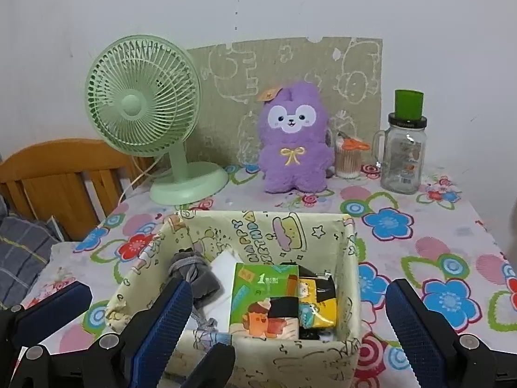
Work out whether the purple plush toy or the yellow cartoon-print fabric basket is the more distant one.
purple plush toy

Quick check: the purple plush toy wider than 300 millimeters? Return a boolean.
false

